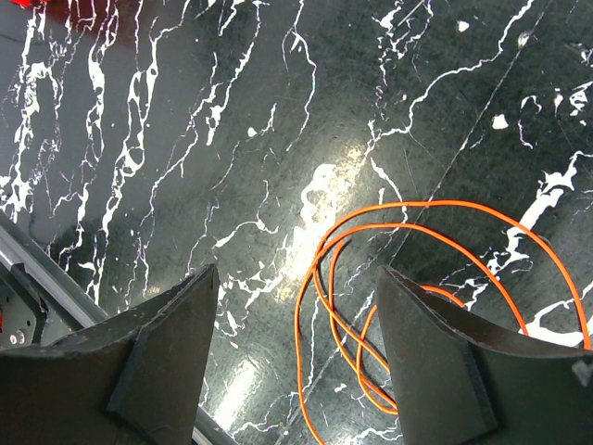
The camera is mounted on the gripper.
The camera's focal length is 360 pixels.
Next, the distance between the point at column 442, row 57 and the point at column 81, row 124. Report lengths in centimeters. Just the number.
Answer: 28.2
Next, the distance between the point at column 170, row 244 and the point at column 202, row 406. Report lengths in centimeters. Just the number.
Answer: 12.2
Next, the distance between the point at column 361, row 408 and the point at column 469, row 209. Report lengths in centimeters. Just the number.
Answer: 12.7
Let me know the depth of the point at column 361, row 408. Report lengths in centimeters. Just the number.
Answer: 20.9
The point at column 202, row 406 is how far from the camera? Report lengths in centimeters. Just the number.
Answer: 26.6
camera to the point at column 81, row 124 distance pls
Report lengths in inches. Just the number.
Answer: 11.8
